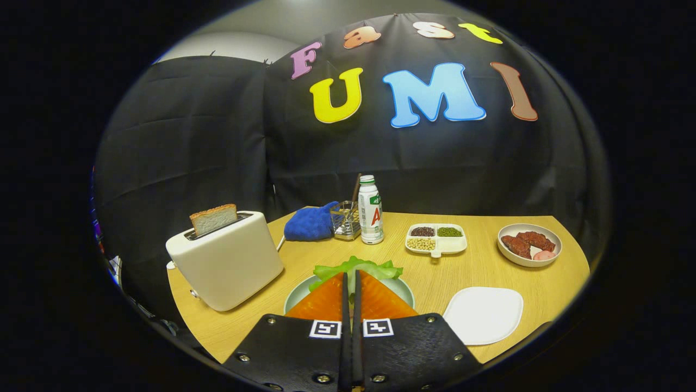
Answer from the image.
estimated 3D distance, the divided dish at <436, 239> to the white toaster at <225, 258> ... 0.480 m.
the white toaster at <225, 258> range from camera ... 0.237 m.
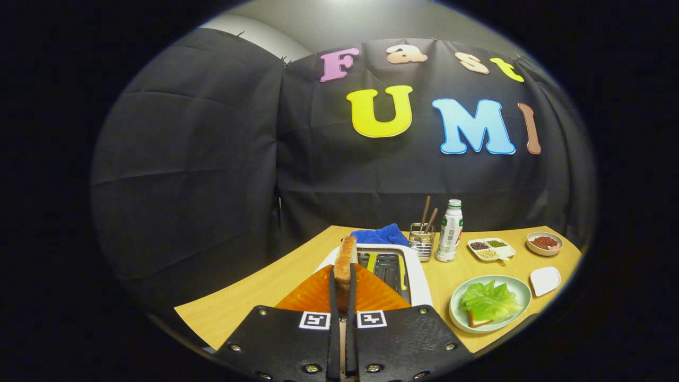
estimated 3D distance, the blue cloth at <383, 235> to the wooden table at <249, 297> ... 0.436 m.
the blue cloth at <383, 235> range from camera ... 0.527 m.
